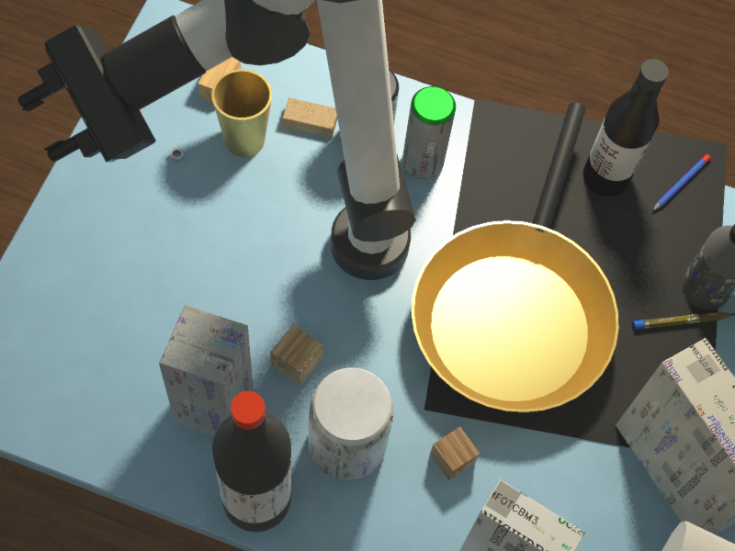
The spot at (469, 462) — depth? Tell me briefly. The camera is 1.37 m from the spot at (469, 462).
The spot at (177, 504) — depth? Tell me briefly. The camera is 1.36 m from the spot at (177, 504).
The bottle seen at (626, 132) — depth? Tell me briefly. The camera is 1.43 m from the bottle seen at (626, 132).
